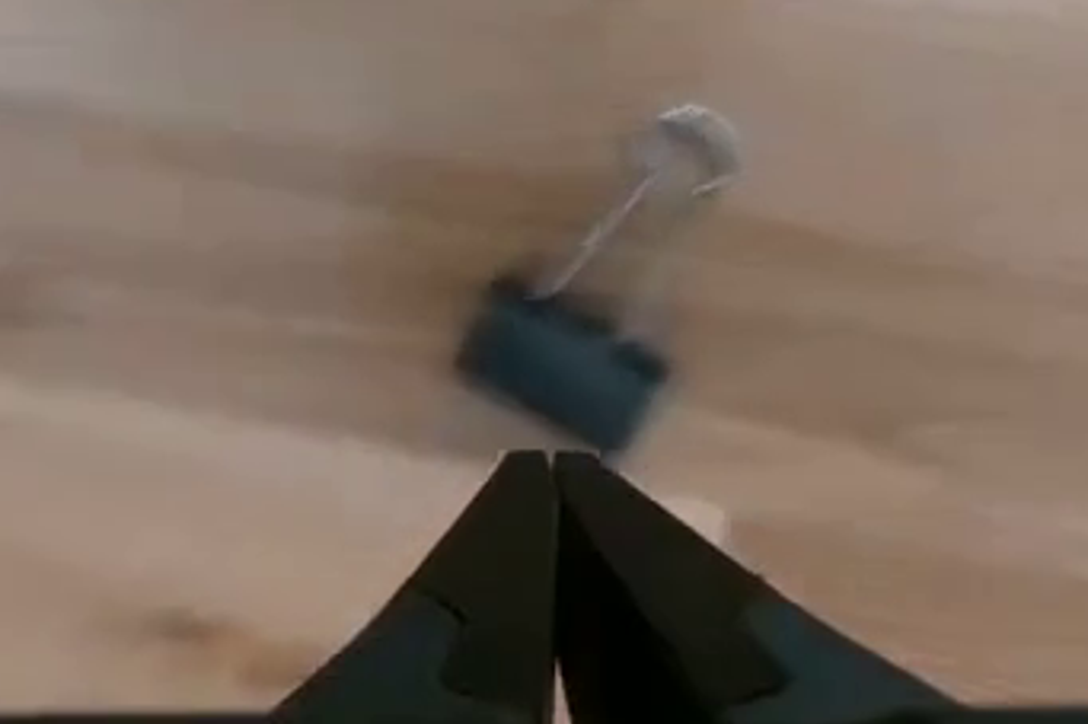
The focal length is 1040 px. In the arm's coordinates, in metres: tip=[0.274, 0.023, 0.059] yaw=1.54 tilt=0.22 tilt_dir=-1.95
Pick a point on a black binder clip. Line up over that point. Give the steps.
Black binder clip: pixel (566, 362)
Going straight down, the gripper lands at: (614, 305)
Offset right in the picture ≈ -0.008 m
Offset up in the picture ≈ -0.008 m
Picture right, in the arm's axes = (cos(yaw), sin(yaw)) = (cos(1.54), sin(1.54)) = (0.031, 1.000)
Picture up, in the arm's axes = (-sin(yaw), cos(yaw)) = (-1.000, 0.031)
Move = offset right × picture right + offset up × picture up = -0.008 × (0.031, 1.000) + (-0.008) × (-1.000, 0.031) = (0.008, -0.008) m
New position = tip + move = (0.274, 0.023) + (0.008, -0.008) = (0.282, 0.015) m
Length of the move = √(0.008² + (-0.008)²) = 0.011 m
Lined up before the move (within 0.02 m)? 0.011 < 0.02, so yes
